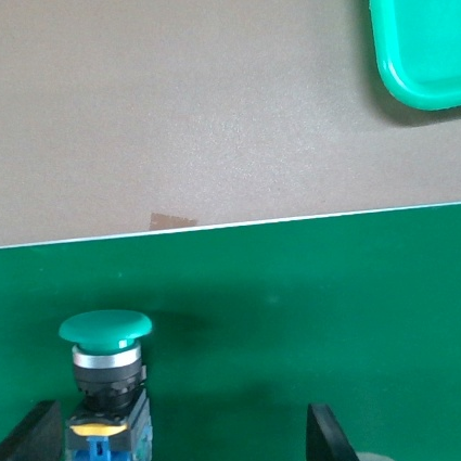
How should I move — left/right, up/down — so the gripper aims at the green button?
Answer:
About 1.3 inches to the left and 1.2 inches up.
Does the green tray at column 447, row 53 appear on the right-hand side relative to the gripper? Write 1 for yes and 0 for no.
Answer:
1
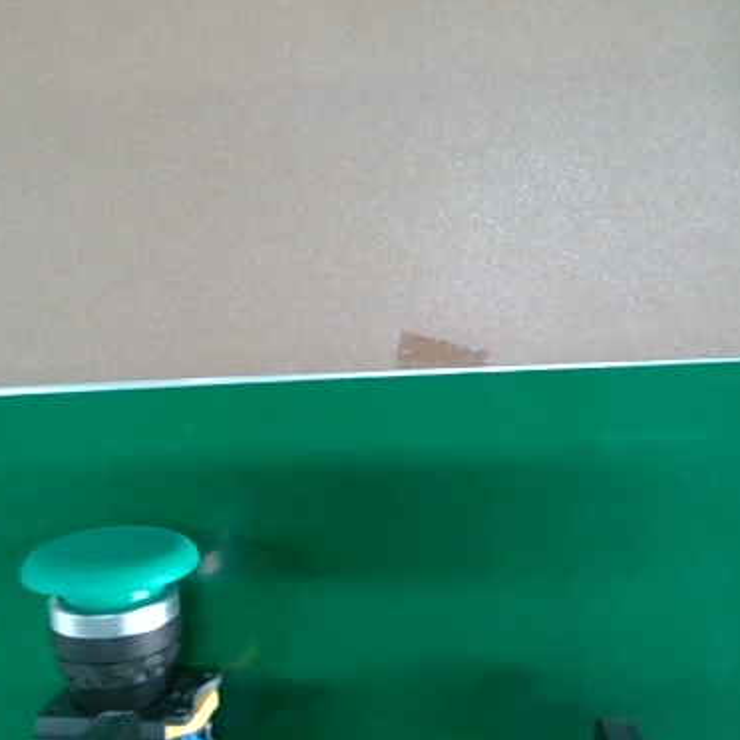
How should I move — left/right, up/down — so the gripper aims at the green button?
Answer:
About 2.4 inches to the left and 1.3 inches up.
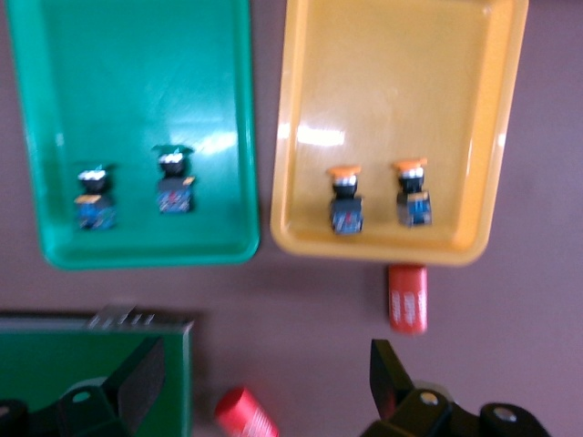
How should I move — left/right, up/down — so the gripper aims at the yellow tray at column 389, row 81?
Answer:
About 5.0 inches to the right and 7.6 inches up.
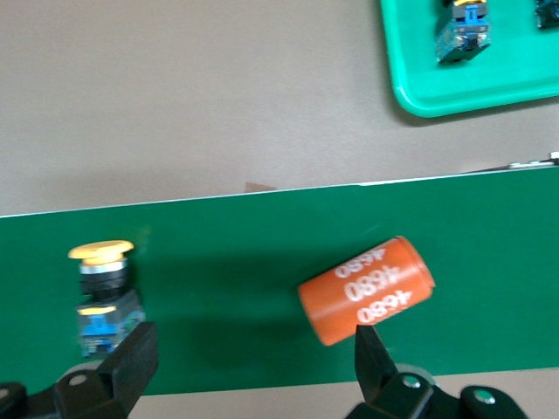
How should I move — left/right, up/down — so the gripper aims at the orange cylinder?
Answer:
About 3.2 inches to the right and 0.3 inches up.
